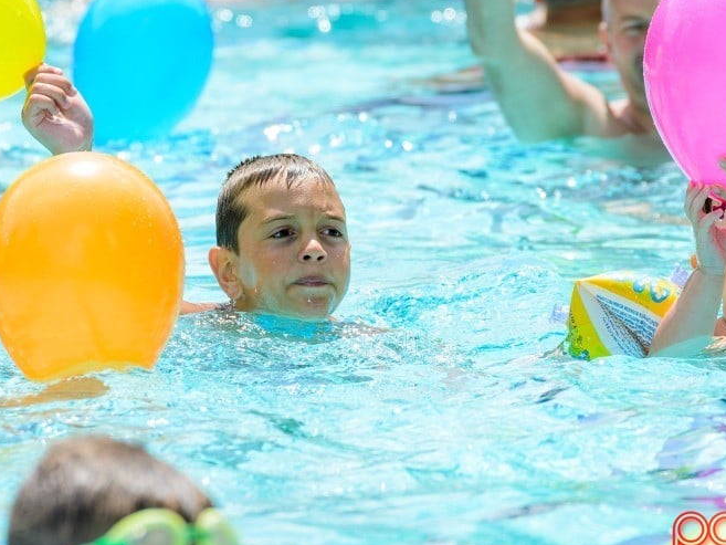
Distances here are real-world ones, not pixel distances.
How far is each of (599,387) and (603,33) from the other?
6.21 metres

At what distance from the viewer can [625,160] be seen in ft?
46.7

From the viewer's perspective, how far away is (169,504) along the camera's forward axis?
14.6ft

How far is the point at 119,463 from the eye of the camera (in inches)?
178

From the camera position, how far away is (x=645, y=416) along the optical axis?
7.48 meters

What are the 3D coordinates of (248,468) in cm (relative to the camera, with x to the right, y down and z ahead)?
(-25, 43, 696)

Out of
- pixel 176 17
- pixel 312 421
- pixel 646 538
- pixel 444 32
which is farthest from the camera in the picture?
pixel 444 32

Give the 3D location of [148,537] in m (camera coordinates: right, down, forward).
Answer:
(-0.28, 0.35, 4.12)

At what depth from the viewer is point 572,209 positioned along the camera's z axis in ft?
42.9

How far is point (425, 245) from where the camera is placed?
40.1ft

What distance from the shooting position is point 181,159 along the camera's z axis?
14.8 meters

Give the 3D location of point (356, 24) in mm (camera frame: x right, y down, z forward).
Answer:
(-48, -1810, 22925)

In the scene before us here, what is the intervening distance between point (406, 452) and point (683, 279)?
178cm

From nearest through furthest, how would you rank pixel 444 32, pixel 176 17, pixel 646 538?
pixel 646 538 < pixel 176 17 < pixel 444 32

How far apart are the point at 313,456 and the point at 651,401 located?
100 cm

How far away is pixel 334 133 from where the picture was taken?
16026 millimetres

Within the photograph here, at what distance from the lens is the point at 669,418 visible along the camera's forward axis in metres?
7.43

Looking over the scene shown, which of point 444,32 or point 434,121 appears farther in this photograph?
point 444,32

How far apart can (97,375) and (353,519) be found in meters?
1.29

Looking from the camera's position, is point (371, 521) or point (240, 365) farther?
point (240, 365)

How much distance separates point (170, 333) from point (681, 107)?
1.57 metres

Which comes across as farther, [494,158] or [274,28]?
[274,28]

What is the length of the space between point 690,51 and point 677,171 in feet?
21.9
